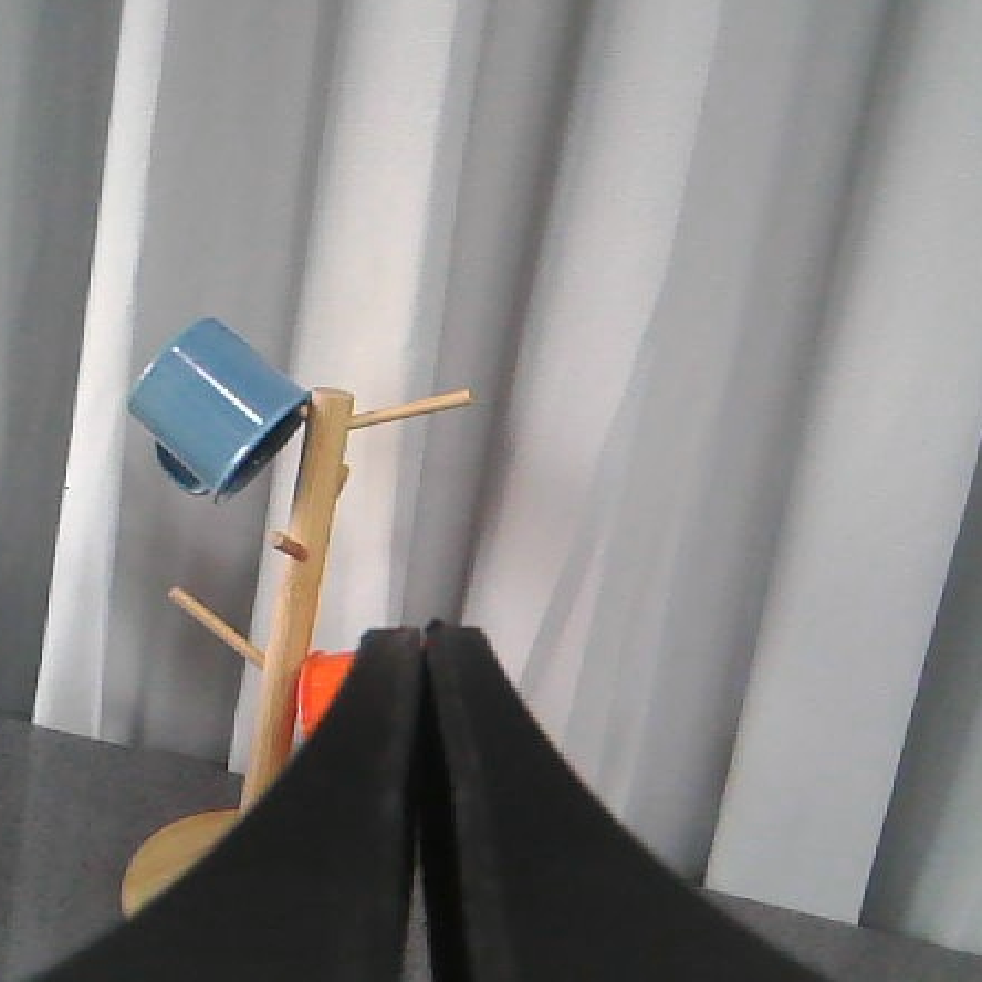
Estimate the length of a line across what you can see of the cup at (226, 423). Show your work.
True size ≈ 7.4 cm
Opposite edges: (151, 364), (269, 458)
Size in the image = √((269 - 151)² + (458 - 364)²) = 151 px
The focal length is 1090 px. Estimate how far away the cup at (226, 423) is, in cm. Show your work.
Depth = focal length × true size / size in the image = 1090 × 7.4 / 151 = 53.4 cm
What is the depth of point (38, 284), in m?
0.70
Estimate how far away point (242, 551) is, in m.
0.72
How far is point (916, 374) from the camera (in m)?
0.59
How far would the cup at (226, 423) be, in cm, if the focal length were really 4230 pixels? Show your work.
Depth = focal length × true size / size in the image = 4230 × 7.4 / 151 = 207.3 cm
